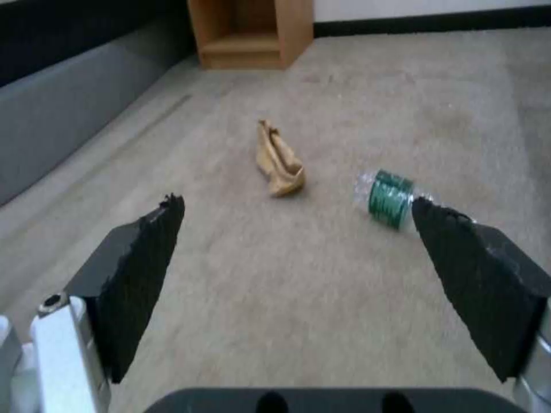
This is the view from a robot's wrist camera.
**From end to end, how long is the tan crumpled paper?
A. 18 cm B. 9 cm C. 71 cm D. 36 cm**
A.

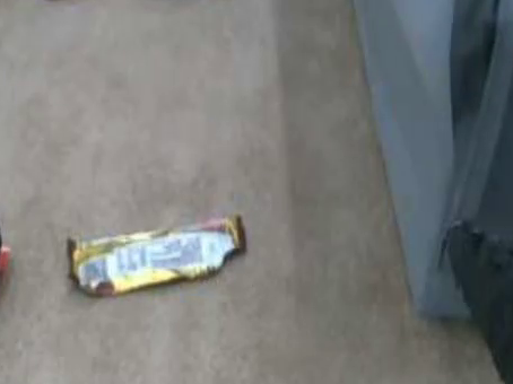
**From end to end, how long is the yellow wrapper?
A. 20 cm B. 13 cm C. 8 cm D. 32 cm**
A.

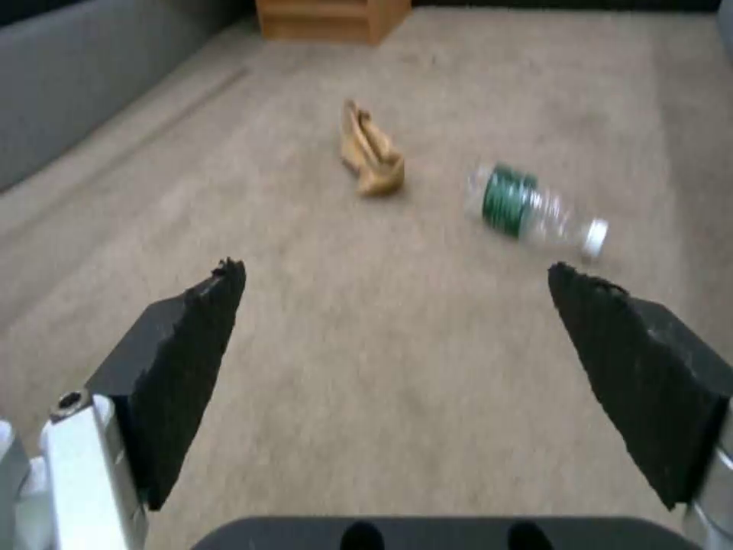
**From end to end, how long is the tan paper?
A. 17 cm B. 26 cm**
A.

